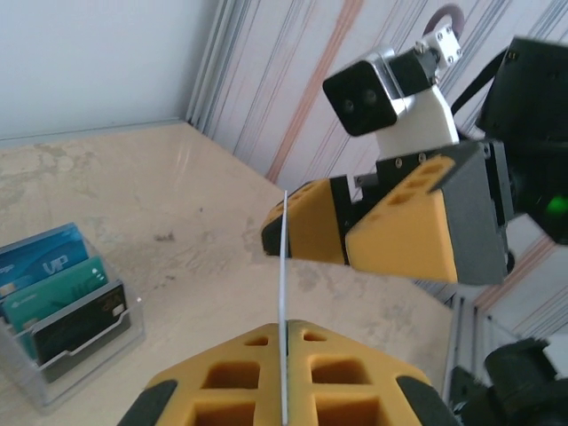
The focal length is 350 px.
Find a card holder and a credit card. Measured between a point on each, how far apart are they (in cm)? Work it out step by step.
Card holder: at (75, 348), depth ≈ 30.6 cm
Credit card: at (28, 261), depth ≈ 30.8 cm
Offset in the image plane ≈ 8.9 cm
Depth offset = 30.8 - 30.6 = 0.2 cm
Total distance = √(offset in the image plane² + depth offset²) = √(8.9² + 0.2²) = 8.9 cm
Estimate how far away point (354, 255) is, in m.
0.134
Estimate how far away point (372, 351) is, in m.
0.073
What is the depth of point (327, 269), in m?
0.596
